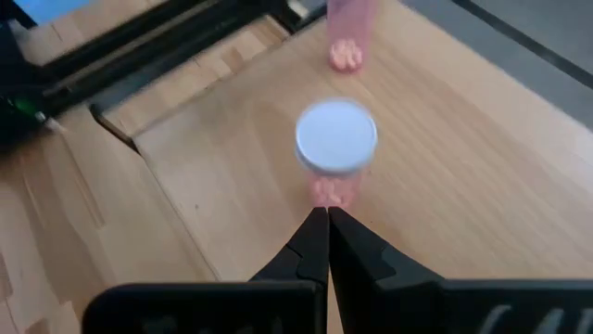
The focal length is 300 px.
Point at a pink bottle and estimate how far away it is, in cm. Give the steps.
Pixel: (345, 41)
Endpoints: (329, 36), (368, 36)
Apparent span = 368 - 329 = 39 px
Actual span ≈ 2.3 cm
Distance = focal length · actual span / apparent span = 300 · 2.3 / 39 = 17.7 cm
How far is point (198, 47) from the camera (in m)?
0.400
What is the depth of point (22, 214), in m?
0.318
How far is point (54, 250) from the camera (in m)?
0.299
